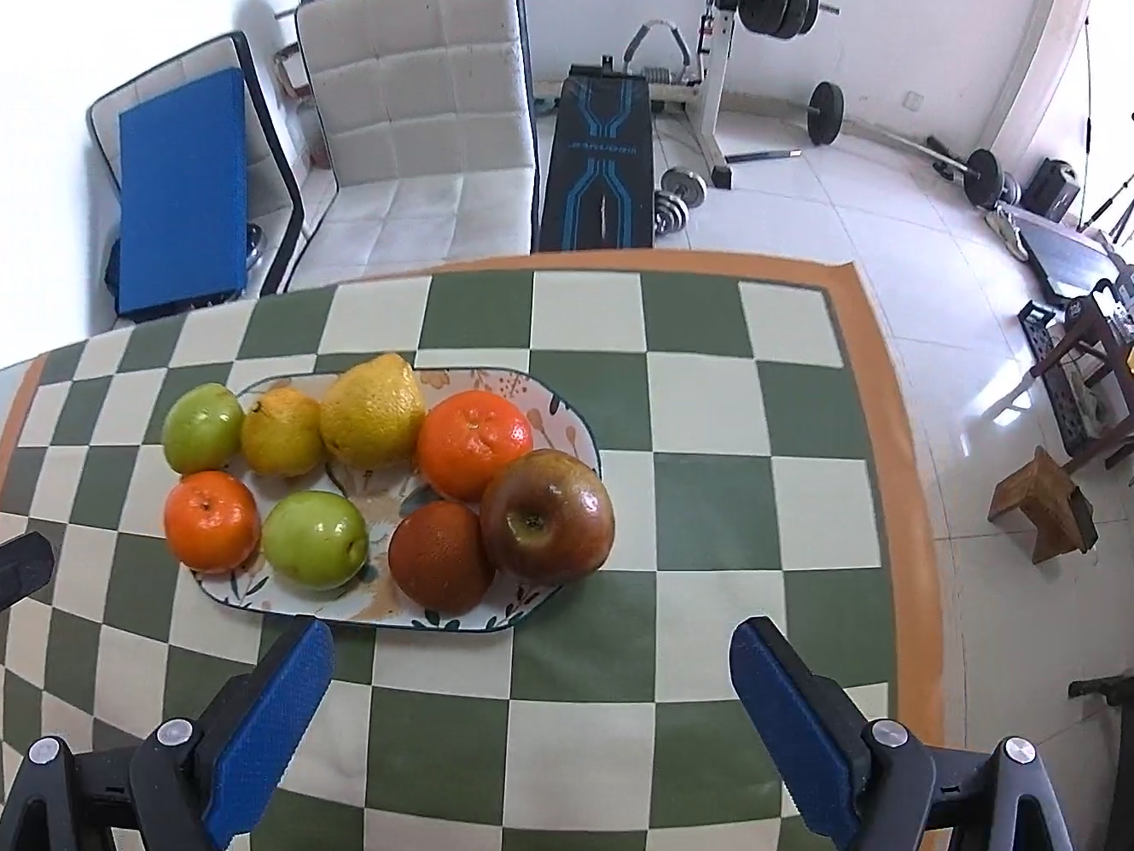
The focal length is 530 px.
Q1. Would turning the camera to the left make the yellow citrus drift toward the edge of the frame?
A1. no

Q2. If a gripper meant to grasp the rightmost of the dark red apple or the yellow citrus in the image slipped onto the other one, which did it end up grasping?
A2. the yellow citrus

Q3. After a horizontal flip of the picture, which one should I tell a viewer is the rightmost, the dark red apple or the yellow pear?
A3. the yellow pear

Q4. Starting from the middle of the photo, should the arm slide left or right to avoid the yellow pear?
A4. right

Q5. To hold on to the oval patterned plate at (278, 600) for as long as possible while panning, which way should the camera go, right or left?
A5. left

